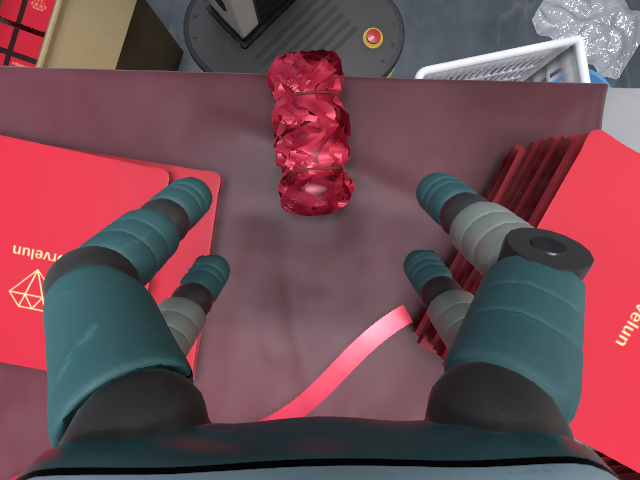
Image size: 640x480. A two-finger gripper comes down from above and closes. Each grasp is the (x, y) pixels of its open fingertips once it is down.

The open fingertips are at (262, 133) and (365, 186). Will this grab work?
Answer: Yes

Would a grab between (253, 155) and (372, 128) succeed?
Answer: Yes

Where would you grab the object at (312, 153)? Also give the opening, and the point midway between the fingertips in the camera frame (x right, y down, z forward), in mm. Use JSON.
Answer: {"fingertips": [[260, 145], [365, 136]], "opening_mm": 74, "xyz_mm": [-5, -69, 206]}

